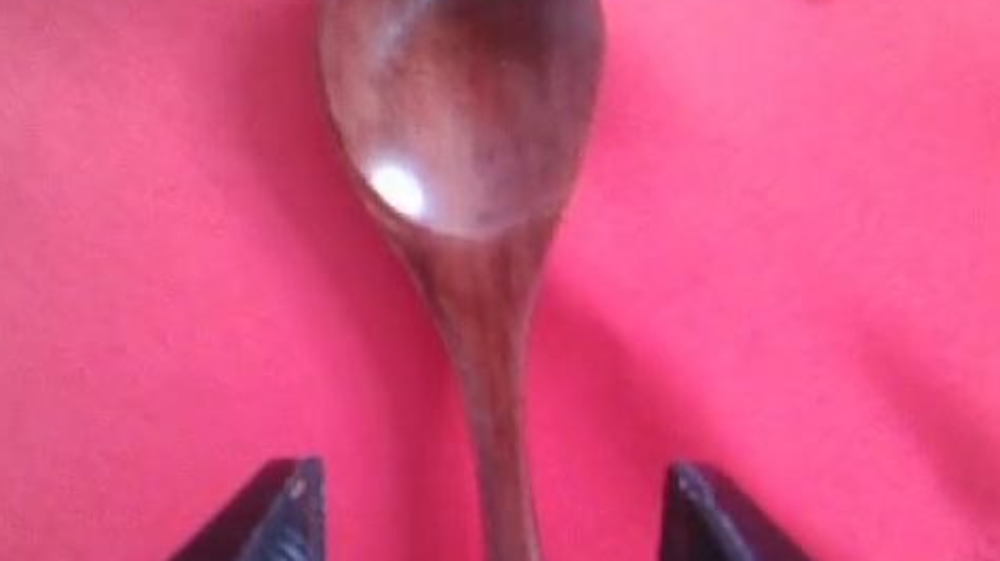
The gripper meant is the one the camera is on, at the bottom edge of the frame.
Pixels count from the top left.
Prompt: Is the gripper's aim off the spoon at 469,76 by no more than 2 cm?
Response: no

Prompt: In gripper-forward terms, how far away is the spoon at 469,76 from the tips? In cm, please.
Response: 4.8 cm

